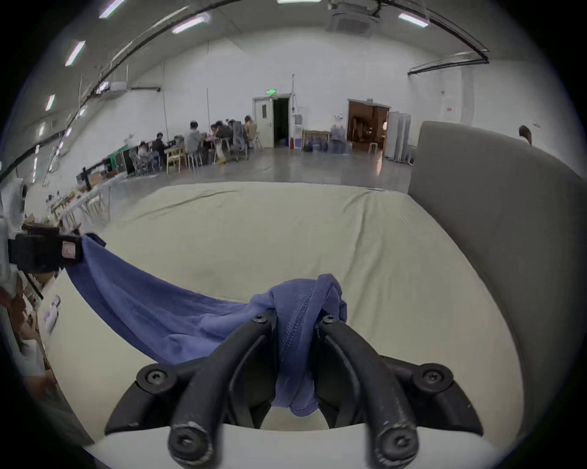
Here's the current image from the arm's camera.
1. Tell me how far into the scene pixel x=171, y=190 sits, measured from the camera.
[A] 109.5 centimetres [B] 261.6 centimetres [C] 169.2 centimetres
[A] 109.5 centimetres
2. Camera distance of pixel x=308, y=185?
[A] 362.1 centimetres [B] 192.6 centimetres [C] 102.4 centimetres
[C] 102.4 centimetres
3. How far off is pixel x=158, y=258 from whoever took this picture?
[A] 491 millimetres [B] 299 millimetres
[A] 491 millimetres
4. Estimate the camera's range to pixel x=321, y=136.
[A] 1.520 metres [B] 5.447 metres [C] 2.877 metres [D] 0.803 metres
[B] 5.447 metres
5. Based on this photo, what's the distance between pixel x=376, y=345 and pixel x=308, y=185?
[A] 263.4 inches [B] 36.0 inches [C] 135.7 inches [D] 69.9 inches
[B] 36.0 inches
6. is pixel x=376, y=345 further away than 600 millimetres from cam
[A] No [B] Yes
[A] No
